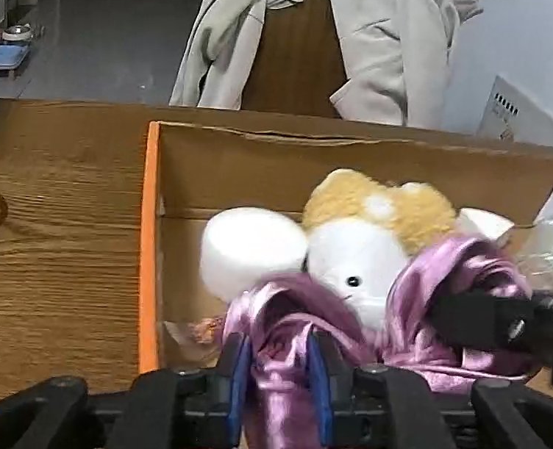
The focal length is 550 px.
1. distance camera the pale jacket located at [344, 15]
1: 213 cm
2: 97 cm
2
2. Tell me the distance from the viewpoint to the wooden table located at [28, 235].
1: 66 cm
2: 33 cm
2
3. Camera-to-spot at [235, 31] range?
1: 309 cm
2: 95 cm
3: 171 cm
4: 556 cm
2
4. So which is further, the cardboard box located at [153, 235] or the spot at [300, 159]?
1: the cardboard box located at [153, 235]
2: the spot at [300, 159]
2
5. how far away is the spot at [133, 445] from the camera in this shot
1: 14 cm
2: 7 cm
2
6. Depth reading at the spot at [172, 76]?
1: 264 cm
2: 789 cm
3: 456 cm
1
